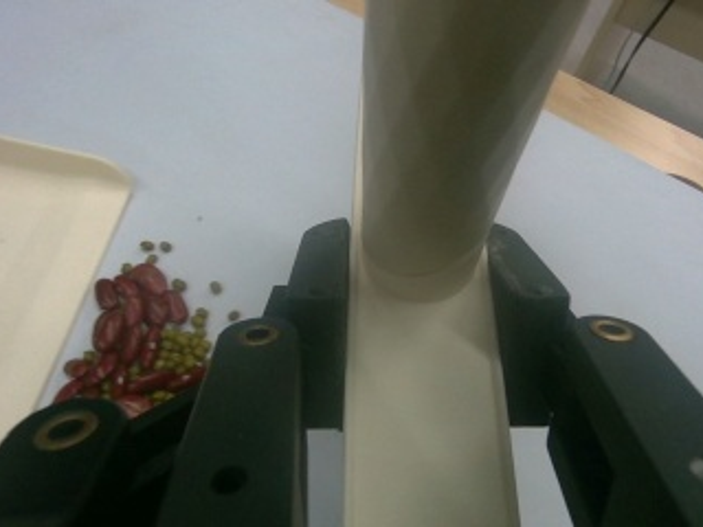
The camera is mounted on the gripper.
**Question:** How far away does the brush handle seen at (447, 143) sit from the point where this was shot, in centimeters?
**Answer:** 6.4

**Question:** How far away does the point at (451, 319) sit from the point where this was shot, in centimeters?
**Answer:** 8.5

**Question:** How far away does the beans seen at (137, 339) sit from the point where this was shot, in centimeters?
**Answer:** 17.8

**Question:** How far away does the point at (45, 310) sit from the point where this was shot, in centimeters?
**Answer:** 18.7

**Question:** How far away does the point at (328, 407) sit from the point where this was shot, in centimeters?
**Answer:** 8.1

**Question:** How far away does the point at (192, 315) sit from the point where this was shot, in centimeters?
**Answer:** 19.2

